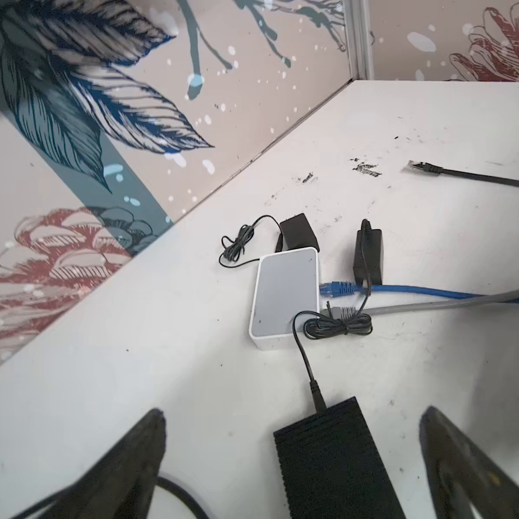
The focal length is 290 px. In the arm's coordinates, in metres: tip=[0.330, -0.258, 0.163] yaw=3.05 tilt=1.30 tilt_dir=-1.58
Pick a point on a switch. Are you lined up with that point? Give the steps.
Switch: at (330, 453)
Spot straight below the gripper: (345, 498)
Gap right in the picture ≈ -0.006 m
Gap up in the picture ≈ 0.023 m
Picture right, in the arm's axes = (cos(yaw), sin(yaw)) = (cos(3.05), sin(3.05)) = (-0.996, 0.091)
Picture up, in the arm's axes = (-sin(yaw), cos(yaw)) = (-0.091, -0.996)
Move = gap right * picture right + gap up * picture up = -0.006 * (-0.996, 0.091) + 0.023 * (-0.091, -0.996) = (0.004, -0.023) m
Target = tip + move = (0.330, -0.258) + (0.004, -0.023) = (0.334, -0.281) m
Distance to move = sqrt(0.004^2 + (-0.023)^2) = 0.023 m
Lined up (within 0.02 m)? 0.023 >= 0.02, so no
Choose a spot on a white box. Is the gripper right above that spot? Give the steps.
White box: at (282, 292)
Spot straight below the gripper: (345, 498)
Gap right in the picture ≈ -0.041 m
Gap up in the picture ≈ 0.160 m
Picture right, in the arm's axes = (cos(yaw), sin(yaw)) = (cos(3.05), sin(3.05)) = (-0.996, 0.091)
Picture up, in the arm's axes = (-sin(yaw), cos(yaw)) = (-0.091, -0.996)
Move = gap right * picture right + gap up * picture up = -0.041 * (-0.996, 0.091) + 0.160 * (-0.091, -0.996) = (0.026, -0.163) m
Target = tip + move = (0.330, -0.258) + (0.026, -0.163) = (0.356, -0.421) m
Distance to move = sqrt(0.026^2 + (-0.163)^2) = 0.165 m
Lined up (within 0.02 m)? 0.165 >= 0.02, so no
